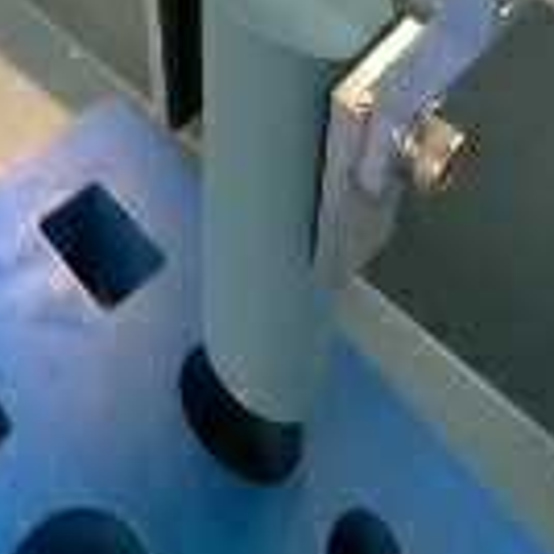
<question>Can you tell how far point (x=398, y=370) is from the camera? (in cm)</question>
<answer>Roughly 29.0 centimetres from the viewpoint.</answer>
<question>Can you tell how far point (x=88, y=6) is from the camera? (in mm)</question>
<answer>Maybe 354 millimetres.</answer>
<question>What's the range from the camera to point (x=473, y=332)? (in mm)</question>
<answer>Looks like 291 millimetres.</answer>
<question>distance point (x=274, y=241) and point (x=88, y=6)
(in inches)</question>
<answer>I get 10.2 inches.</answer>
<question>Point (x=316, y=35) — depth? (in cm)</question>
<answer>Maybe 11.9 centimetres.</answer>
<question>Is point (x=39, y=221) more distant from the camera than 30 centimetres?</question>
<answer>no</answer>
